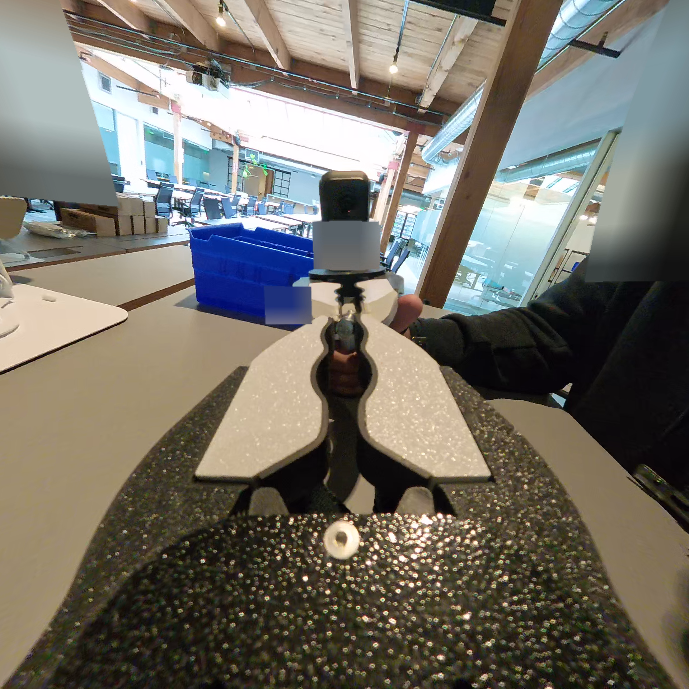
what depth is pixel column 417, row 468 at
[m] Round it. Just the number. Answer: 0.07
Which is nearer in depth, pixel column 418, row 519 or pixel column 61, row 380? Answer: pixel column 418, row 519
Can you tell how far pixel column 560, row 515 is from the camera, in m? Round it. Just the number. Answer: 0.06
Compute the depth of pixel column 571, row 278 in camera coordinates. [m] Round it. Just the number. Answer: 0.40
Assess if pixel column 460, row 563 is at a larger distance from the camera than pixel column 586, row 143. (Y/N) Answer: N
